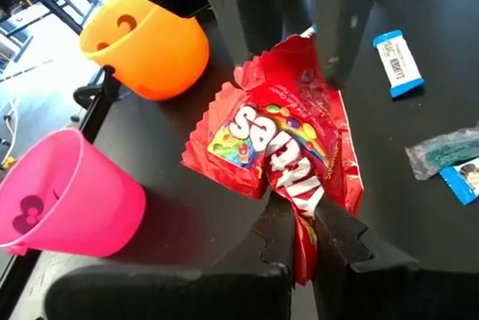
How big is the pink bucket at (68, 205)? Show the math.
Actual size ~ 16.4 cm
Opposite edges: (11, 168), (110, 254)
Size in pixels = sqrt((110 - 11)**2 + (254 - 168)**2) = 131 px
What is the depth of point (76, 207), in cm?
31.6
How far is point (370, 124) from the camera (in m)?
0.325
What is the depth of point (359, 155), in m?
0.313
